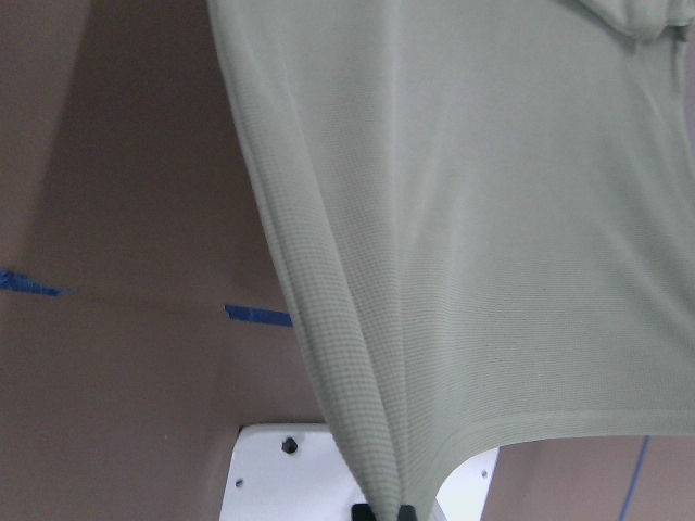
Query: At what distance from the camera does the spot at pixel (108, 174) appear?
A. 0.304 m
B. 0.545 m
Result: A
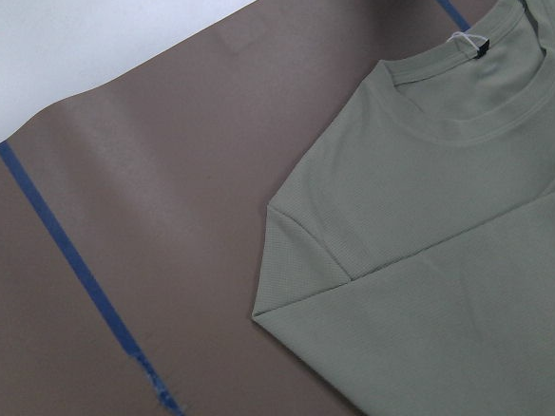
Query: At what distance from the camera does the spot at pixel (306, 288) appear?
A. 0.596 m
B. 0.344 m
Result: B
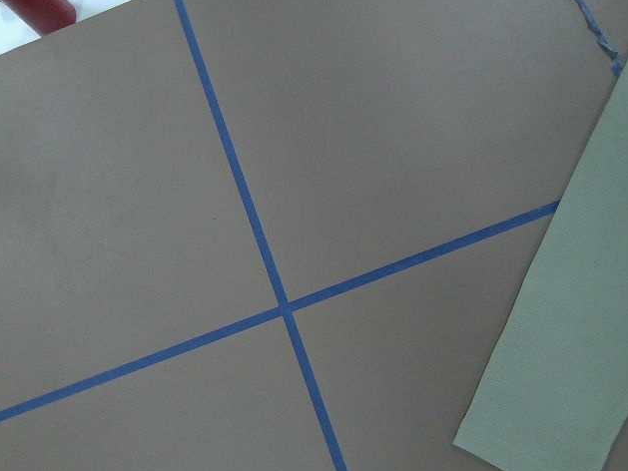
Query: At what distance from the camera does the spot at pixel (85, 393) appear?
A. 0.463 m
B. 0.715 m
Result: A
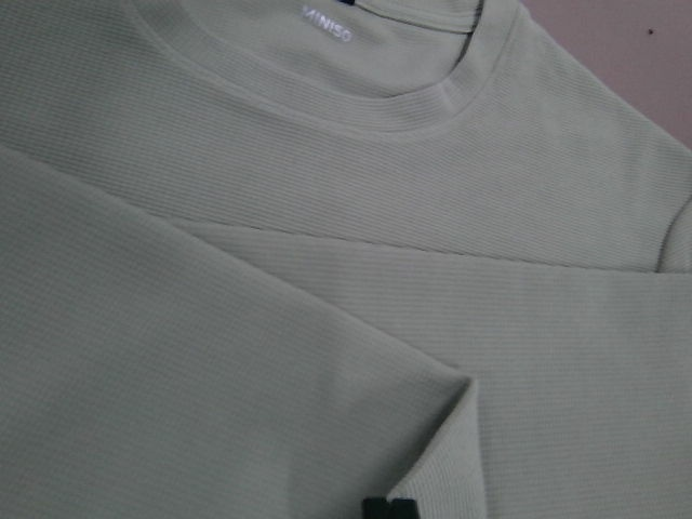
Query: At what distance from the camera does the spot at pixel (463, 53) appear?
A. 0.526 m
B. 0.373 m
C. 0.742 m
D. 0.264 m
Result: D
